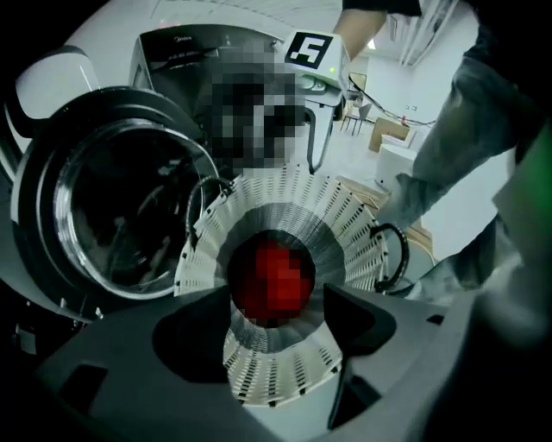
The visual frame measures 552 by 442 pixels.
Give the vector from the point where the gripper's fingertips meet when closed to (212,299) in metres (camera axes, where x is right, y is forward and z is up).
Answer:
(-0.045, -0.045, 0.009)

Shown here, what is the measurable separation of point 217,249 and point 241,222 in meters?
0.124

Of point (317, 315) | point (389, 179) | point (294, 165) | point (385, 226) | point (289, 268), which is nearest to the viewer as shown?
point (385, 226)

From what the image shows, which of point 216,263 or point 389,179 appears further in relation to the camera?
point 389,179

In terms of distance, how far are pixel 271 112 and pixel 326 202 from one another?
0.265 m

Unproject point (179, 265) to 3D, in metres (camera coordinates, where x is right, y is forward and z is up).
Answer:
(-0.144, 0.164, -0.064)

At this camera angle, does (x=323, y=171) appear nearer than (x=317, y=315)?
No

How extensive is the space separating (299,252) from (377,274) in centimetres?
31.1

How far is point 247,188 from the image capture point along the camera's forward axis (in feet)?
1.072

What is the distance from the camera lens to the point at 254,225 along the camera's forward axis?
462 millimetres

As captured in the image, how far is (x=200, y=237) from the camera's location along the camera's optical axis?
0.211m

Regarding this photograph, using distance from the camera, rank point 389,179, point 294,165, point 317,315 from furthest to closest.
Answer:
point 389,179 > point 294,165 > point 317,315

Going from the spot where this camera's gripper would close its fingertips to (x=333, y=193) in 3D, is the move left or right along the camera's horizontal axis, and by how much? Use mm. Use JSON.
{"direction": "right", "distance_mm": 142}

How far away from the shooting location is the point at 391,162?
1.088 m

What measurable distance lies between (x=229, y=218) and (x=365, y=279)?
0.325 meters

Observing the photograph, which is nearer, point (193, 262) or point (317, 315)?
point (193, 262)

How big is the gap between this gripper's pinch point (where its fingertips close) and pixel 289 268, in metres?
0.354

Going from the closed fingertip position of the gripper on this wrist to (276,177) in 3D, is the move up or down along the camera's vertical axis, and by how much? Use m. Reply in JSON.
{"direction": "up", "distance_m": 0.185}

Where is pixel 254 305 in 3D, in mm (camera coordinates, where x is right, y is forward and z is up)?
(-68, 378, -267)

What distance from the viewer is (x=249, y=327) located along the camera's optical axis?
0.300m

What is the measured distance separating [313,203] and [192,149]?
33.9 cm

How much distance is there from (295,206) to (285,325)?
1.251 ft

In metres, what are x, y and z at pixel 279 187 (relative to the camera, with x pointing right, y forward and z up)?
(0.009, 0.388, 0.107)

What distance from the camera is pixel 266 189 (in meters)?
0.375

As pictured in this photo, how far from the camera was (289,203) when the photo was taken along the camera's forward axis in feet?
1.421

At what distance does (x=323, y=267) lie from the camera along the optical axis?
1.319 ft

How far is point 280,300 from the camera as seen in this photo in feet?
1.257
